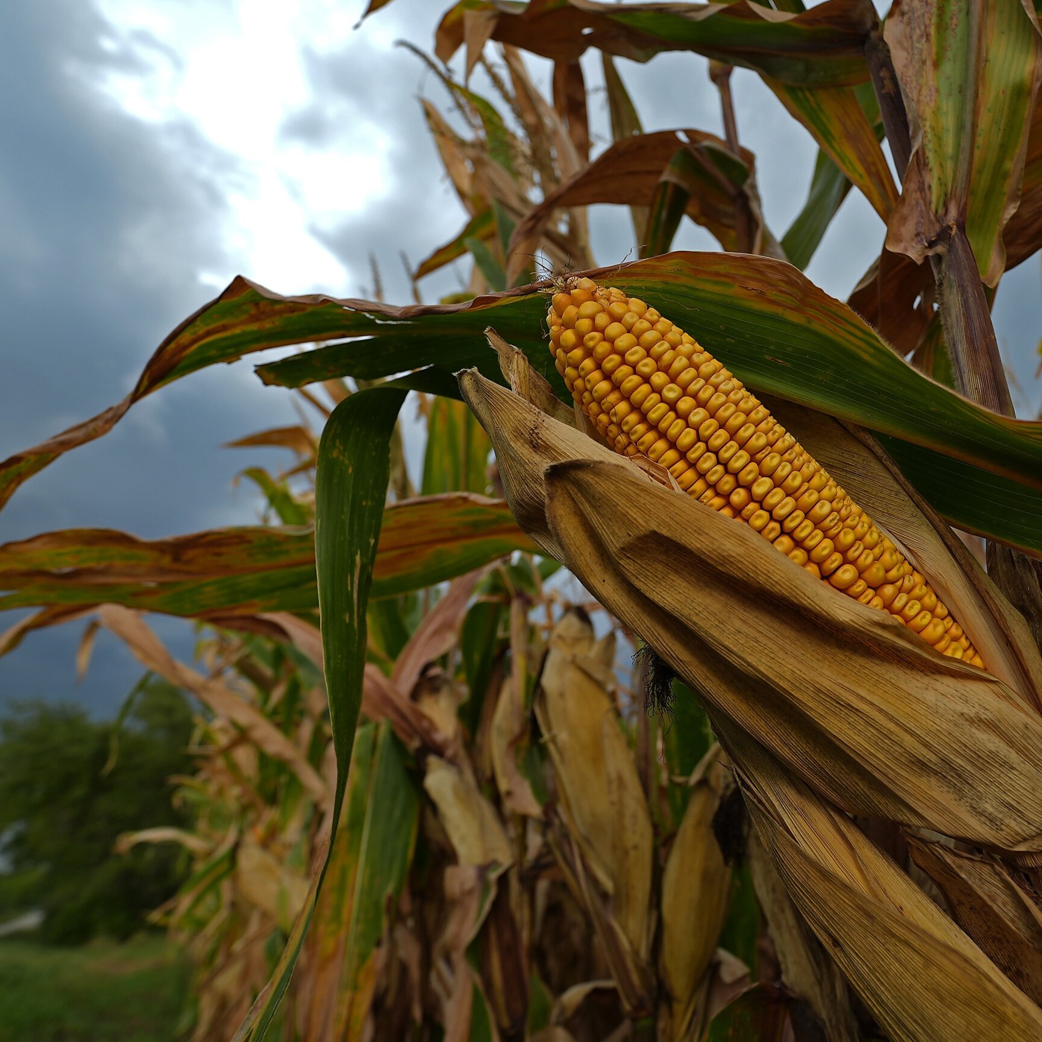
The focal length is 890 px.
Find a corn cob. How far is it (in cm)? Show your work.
Position in the image: (732, 452)
Edge pixels: (551, 299), (982, 667)
Size in pixels = sqrt((982 - 551)**2 + (667 - 299)**2) = 567 px
Physical size ~ 16.2 cm
Distance = focal length * physical size / size in pixels = 890 * 16.2 / 567 = 25.4 cm
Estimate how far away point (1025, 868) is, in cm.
24.4
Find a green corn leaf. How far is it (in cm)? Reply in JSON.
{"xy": [235, 566], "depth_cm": 40.2}
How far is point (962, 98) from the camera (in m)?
0.309
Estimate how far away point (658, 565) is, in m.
0.241
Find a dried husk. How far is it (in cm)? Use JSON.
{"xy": [782, 642], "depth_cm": 23.9}
